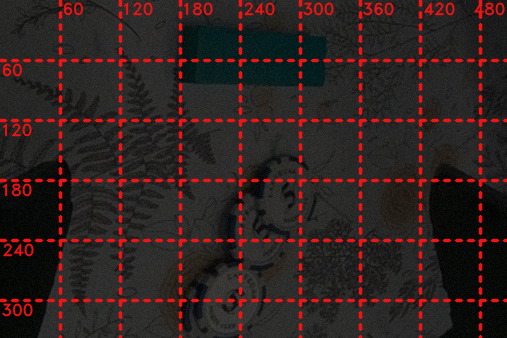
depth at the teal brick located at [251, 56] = 27.5 cm
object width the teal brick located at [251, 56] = 2.6 cm
